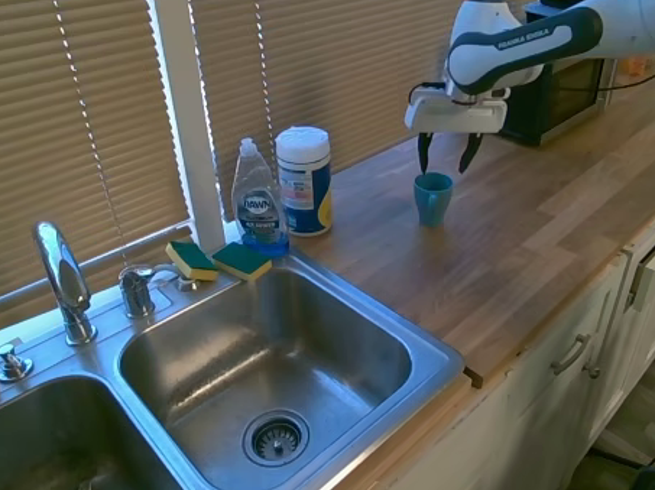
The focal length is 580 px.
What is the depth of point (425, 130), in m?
1.110
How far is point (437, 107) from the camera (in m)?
1.088
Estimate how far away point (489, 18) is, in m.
0.982
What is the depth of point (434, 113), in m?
1.091
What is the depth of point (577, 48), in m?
0.795
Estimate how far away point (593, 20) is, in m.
0.776
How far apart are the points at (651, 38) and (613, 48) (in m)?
0.047
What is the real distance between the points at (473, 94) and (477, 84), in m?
0.027
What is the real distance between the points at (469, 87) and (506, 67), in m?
0.073
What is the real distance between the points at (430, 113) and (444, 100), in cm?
3.5
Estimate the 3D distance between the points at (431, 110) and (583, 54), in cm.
33.2
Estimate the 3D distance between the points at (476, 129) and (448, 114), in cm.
7.2
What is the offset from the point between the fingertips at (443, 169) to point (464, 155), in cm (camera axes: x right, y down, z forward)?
4.3, -2.9, -0.7
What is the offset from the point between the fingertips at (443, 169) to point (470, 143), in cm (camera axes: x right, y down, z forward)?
4.9, -5.0, -3.3
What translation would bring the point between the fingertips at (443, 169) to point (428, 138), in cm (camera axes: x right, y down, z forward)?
-3.8, -5.8, -6.4
